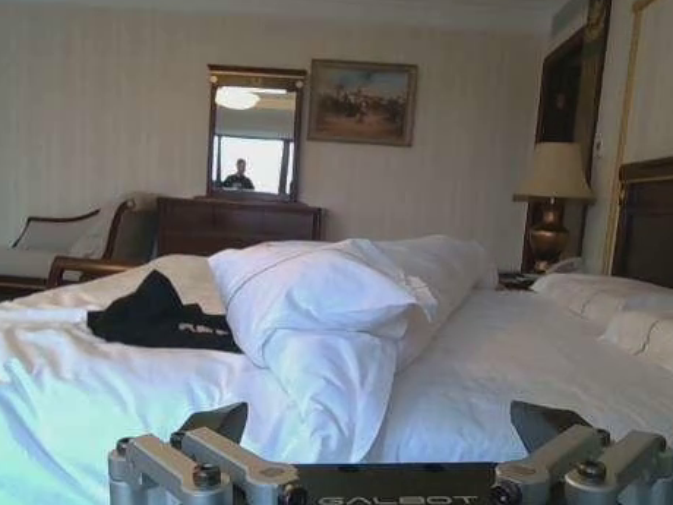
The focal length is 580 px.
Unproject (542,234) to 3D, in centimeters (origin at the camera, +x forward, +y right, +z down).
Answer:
(310.6, 111.5, -9.5)

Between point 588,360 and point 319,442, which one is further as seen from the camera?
point 588,360

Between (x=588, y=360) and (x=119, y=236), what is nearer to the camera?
(x=588, y=360)

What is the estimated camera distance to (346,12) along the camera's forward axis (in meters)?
4.335

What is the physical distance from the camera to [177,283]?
1.802m

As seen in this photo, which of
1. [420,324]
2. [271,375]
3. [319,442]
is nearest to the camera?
[319,442]

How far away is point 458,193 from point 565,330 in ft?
9.071

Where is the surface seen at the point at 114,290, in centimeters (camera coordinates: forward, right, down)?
(159.3, -61.0, 10.6)

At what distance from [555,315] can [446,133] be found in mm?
2632

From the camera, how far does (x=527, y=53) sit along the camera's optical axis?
4297 mm

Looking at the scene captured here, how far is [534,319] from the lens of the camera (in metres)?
1.867

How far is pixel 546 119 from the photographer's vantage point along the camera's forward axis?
13.694 ft

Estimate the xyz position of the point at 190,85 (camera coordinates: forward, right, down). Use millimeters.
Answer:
(4431, -1099, -1257)

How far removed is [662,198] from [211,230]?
9.140ft

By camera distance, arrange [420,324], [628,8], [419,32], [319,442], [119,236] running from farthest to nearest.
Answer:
1. [419,32]
2. [119,236]
3. [628,8]
4. [420,324]
5. [319,442]

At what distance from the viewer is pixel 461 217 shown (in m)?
4.411

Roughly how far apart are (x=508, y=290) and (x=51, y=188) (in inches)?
144.15

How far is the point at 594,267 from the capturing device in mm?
2990

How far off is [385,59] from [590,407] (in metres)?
3.753

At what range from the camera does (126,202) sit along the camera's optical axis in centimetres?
379.4

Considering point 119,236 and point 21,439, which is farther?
point 119,236

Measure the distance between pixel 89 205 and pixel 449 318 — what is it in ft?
11.837

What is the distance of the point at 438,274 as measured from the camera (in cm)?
167.8
